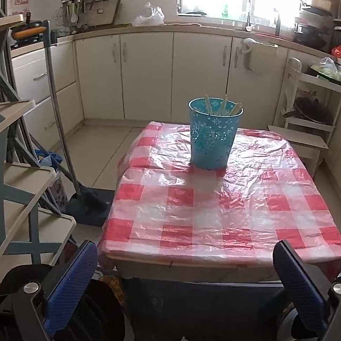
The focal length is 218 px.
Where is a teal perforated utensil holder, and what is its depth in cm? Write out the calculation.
Pixel: (213, 135)
Endpoints: (190, 129), (233, 142)
Apparent size = sqrt((233 - 190)**2 + (142 - 129)**2) = 45 px
Physical size ~ 10.9 cm
Distance = focal length * physical size / apparent size = 218 * 10.9 / 45 = 52.8 cm
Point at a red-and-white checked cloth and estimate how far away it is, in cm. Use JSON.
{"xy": [221, 213], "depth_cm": 44.9}
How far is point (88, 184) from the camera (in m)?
1.148
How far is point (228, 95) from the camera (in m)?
1.385
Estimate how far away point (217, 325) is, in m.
0.611
